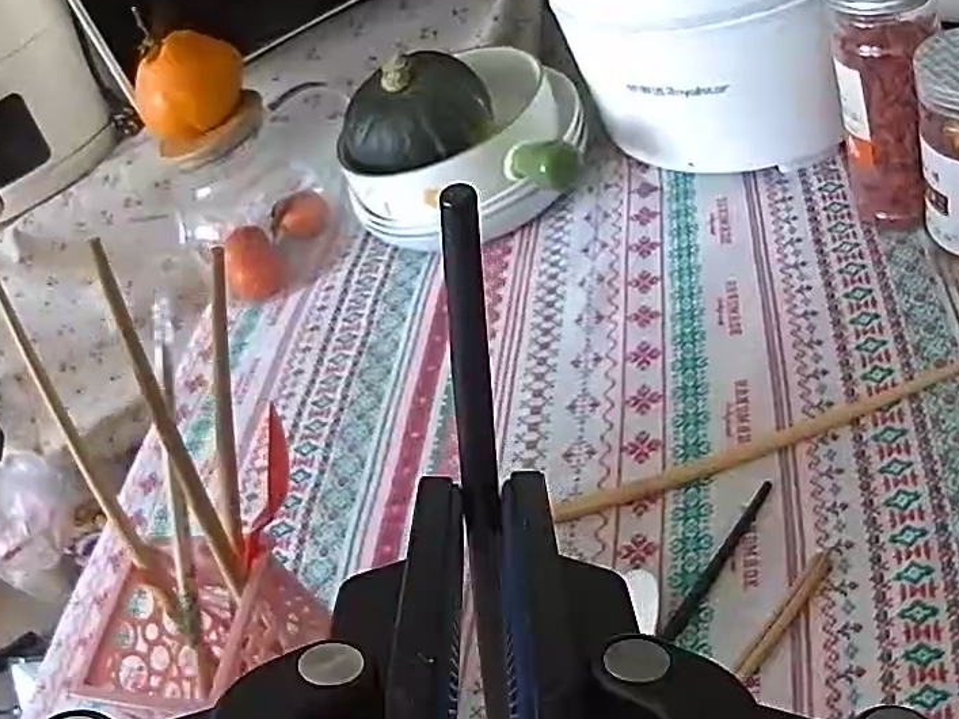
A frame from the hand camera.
please estimate depth for the squash at (423,106)
A) 60.9 inches
B) 104.7 inches
C) 20.6 inches
D) 35.4 inches
C
What's the actual width across the squash at (423,106)?
A) 15.9 inches
B) 7.8 inches
C) 3.8 inches
C
